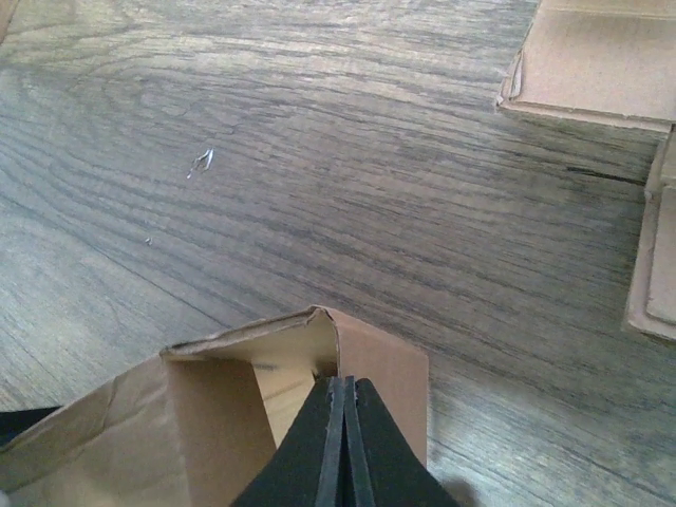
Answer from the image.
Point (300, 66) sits 23.2 cm from the camera.
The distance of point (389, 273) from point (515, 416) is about 7.7 cm.
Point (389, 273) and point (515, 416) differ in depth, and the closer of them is point (515, 416).
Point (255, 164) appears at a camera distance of 23.2 cm.
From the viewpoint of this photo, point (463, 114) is 18.9 cm away.
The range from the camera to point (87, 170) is 29.2 cm.
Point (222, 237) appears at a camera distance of 23.1 cm.
